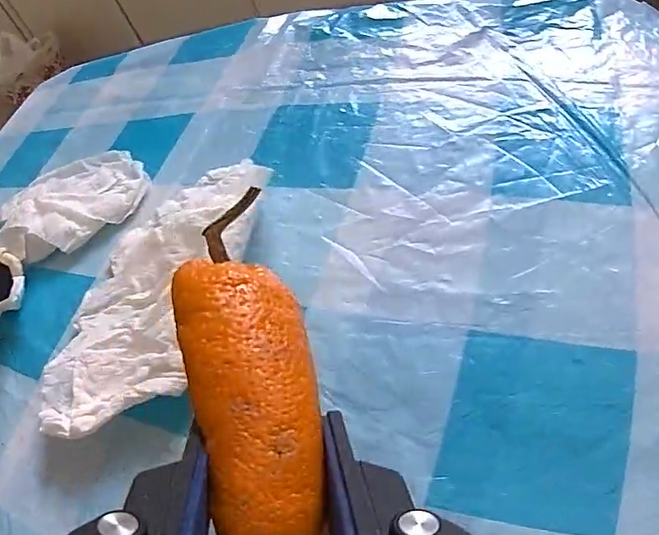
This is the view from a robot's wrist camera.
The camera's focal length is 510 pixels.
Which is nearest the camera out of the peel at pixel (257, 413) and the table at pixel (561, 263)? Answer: The peel
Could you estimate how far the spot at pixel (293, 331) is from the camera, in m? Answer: 0.12 meters
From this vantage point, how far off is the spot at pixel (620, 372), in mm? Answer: 134 millimeters
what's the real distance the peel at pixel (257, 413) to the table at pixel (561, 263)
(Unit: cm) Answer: 11 centimeters
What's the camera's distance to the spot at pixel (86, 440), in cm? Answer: 17 centimeters
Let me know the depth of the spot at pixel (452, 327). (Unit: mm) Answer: 160 millimeters
